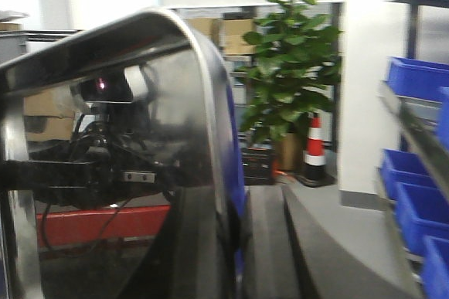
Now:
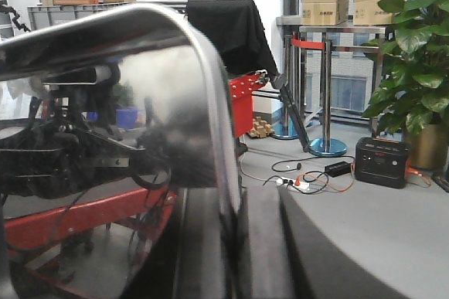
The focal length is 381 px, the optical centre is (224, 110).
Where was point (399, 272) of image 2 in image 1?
hidden
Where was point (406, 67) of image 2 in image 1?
[268, 88]
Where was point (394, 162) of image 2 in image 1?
[265, 165]
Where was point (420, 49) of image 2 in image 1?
[275, 73]
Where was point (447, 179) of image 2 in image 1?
[304, 176]
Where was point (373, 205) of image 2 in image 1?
hidden
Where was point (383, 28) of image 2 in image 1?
[247, 57]
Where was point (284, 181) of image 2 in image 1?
hidden
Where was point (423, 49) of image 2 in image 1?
[278, 73]
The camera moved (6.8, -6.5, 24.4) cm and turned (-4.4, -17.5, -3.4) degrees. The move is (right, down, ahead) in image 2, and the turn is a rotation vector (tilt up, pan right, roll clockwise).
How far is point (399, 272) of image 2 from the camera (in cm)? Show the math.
Same point in image 1: hidden, so can't triangulate
Estimated depth: about 157.2 cm
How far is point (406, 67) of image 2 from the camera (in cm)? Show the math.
Same point in image 1: (268, 88)
Lens distortion: small
With the camera's turn undone = (268, 88) rotated by (4.4, 17.5, 3.4) degrees = (398, 62)
Parallax in x = 398 - 406 = -8 px, too small to triangulate
Estimated depth: about 211.4 cm
